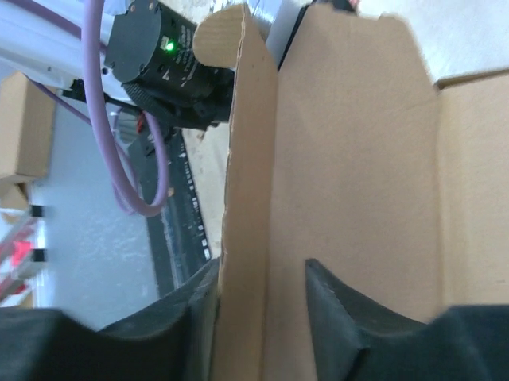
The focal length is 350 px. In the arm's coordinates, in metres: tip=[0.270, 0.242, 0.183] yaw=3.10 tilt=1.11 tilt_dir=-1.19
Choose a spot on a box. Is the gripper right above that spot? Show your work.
Box: pixel (398, 180)
Where the gripper would land: (263, 279)
Error right in the image ≈ 0.038 m
Error up in the image ≈ 0.051 m
Image right, in the arm's axes = (cos(yaw), sin(yaw)) = (cos(3.10), sin(3.10)) = (-0.999, 0.042)
Image up, in the arm's axes = (-sin(yaw), cos(yaw)) = (-0.042, -0.999)
Move = error right × image right + error up × image up = 0.038 × (-0.999, 0.042) + 0.051 × (-0.042, -0.999) = (-0.040, -0.049) m
New position = tip + move = (0.270, 0.242) + (-0.040, -0.049) = (0.230, 0.193) m
Length of the move = √((-0.040)² + (-0.049)²) = 0.063 m
Lined up (within 0.02 m)? 0.063 ≥ 0.02, so no
